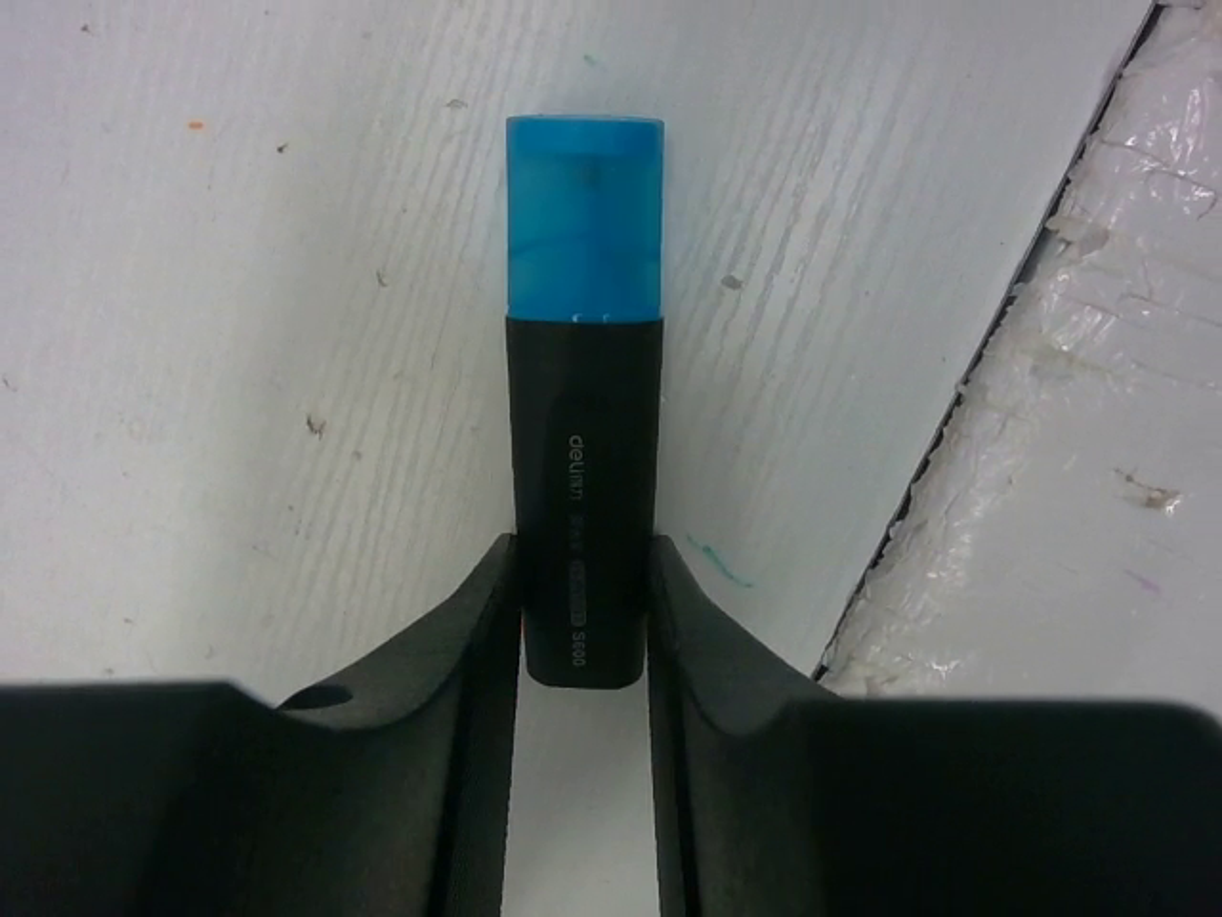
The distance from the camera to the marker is 12.3 cm.
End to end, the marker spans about 10.1 cm.
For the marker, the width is 2.6 cm.
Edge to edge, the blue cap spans 2.5 cm.
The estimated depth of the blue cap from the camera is 11.6 cm.
